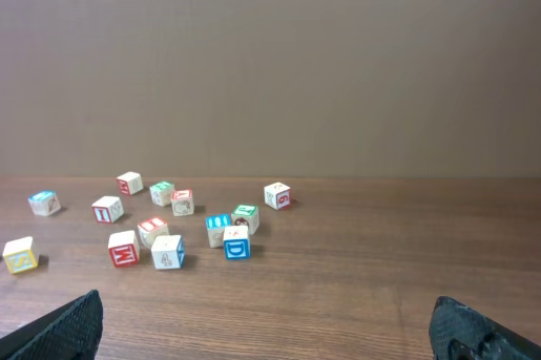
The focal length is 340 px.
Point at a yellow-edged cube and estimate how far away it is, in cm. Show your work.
Pixel: (21, 257)
Edge pixels: (16, 240), (24, 269)
Span in pixels = √((24 − 16)² + (269 − 240)²) = 30 px
Actual span ≈ 3.9 cm
Depth = focal length × actual span ÷ span in pixels = 340 × 3.9 ÷ 30 = 44.2 cm
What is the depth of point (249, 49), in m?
0.550
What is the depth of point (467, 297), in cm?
34.2
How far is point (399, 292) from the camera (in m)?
0.355
